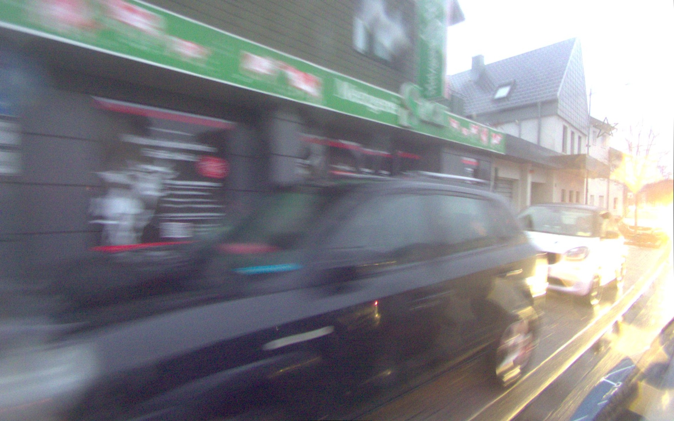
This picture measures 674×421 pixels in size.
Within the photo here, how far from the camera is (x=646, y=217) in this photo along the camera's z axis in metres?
16.5

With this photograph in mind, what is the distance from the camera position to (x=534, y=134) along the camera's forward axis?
16.8 m

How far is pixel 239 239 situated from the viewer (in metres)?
2.82

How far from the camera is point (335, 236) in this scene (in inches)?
128

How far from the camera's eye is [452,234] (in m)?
3.32

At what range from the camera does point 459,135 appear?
8950 millimetres

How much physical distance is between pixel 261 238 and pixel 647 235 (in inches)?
683

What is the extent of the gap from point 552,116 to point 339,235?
55.7 ft

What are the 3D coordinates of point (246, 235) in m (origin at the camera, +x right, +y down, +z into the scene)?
(-0.74, 0.24, 2.98)

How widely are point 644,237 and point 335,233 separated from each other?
54.8 ft

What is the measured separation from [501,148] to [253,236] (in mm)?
9846

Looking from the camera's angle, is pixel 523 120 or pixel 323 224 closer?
pixel 323 224

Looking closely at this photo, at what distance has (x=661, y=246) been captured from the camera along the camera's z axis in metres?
13.4

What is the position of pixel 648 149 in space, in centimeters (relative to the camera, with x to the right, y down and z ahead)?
(1294, -224, 1428)

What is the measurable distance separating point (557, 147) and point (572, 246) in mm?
12831

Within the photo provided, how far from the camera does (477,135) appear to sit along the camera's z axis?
966cm

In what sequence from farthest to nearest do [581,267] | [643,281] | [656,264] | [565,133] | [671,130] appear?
[565,133] → [671,130] → [656,264] → [643,281] → [581,267]

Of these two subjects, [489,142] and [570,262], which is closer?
[570,262]

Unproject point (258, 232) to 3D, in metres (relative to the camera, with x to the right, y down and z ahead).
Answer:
(-0.64, 0.22, 3.03)

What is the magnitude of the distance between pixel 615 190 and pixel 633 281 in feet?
124

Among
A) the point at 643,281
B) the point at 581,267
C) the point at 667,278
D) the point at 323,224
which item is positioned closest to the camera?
the point at 323,224

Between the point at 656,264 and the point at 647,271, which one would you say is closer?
the point at 647,271

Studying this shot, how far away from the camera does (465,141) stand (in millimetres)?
9195
